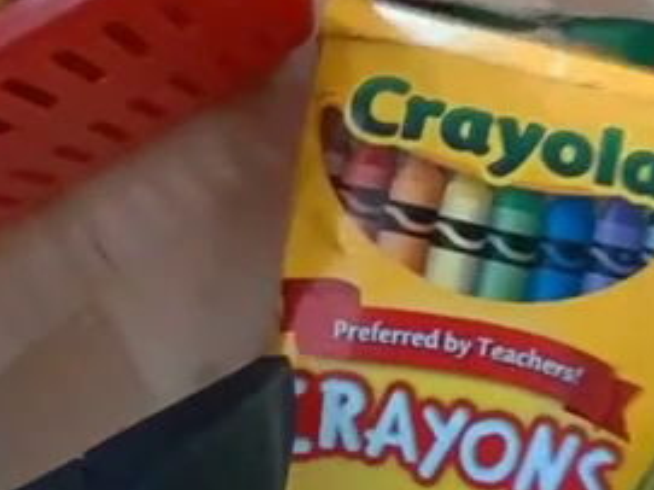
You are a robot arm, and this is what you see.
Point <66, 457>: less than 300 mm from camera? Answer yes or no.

Yes.

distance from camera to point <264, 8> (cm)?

About 11.5 cm.

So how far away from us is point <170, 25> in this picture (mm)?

Depth: 107 mm.

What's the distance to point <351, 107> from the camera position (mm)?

I'd say 113 mm.

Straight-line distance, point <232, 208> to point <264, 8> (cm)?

3.7 cm

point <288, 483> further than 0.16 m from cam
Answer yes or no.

No.

